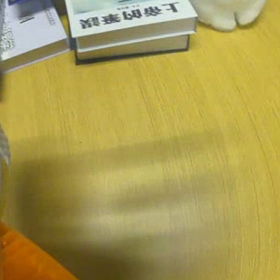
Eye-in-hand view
Operator: Looking at this photo, what's the depth of the spot at (48,127)? Measure in inches.
Robot: 15.4 inches
Operator: Would the spot at (184,123) be more than 22 inches from the camera in this shot?
Robot: no
Operator: Which of the two, the spot at (63,34) or the spot at (224,186), is further from the camera?
Robot: the spot at (63,34)
Operator: Find the distance between the spot at (95,139) and the camera. Measure in inches.
Robot: 15.1 inches
Operator: please estimate depth for the spot at (122,144)
Measure in inches.
Robot: 14.9 inches
